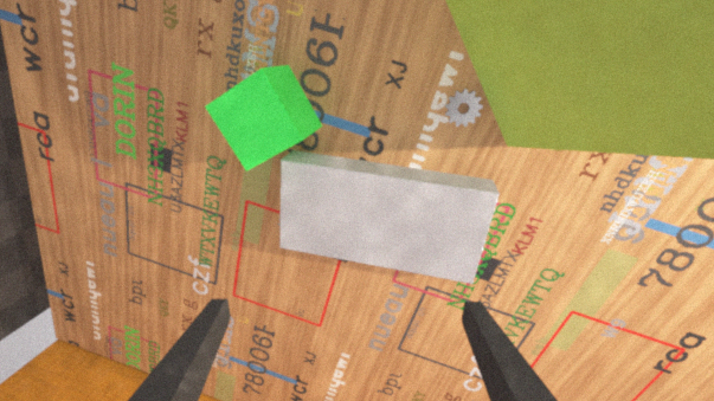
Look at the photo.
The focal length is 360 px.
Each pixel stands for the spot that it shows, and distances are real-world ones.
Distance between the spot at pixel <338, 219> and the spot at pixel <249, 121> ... 11.2 cm
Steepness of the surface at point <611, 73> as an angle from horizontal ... 67 deg
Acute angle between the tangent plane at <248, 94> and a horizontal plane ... 0 deg
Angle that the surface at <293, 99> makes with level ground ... 90 deg
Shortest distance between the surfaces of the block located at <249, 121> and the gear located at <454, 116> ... 10.8 cm
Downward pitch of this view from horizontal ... 66 deg
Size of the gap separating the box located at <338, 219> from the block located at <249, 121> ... 0.6 cm
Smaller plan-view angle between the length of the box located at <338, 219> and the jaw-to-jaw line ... 4 deg
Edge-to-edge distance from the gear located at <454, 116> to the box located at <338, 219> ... 4.3 cm
